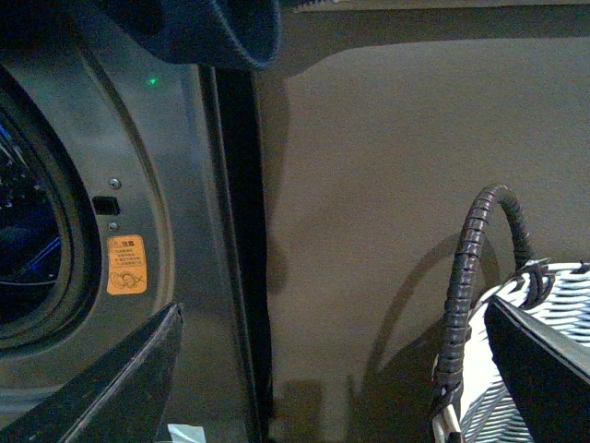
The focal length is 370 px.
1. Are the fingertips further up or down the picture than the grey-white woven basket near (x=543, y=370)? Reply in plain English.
In the picture, the fingertips appear further up.
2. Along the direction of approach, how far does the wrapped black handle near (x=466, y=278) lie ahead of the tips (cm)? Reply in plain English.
Projected onto the approach axis, the distance from the fingertips to the wrapped black handle near (x=466, y=278) comes to 5.5 cm.
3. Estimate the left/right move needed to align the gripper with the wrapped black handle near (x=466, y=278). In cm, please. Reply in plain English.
To be in line with the wrapped black handle near (x=466, y=278), the fingertips should slide 6.9 cm to the right.
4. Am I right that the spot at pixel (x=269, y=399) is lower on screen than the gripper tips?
Yes.
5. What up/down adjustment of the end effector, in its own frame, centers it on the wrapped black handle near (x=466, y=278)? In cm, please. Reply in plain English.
The TCP, moving up or down in the tool frame to center on the wrapped black handle near (x=466, y=278), needs to go 3.3 cm down.
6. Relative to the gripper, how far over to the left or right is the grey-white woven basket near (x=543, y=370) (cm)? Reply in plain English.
Lining my fingers up with the grey-white woven basket near (x=543, y=370) takes a sideways move of 4.6 cm to the right.
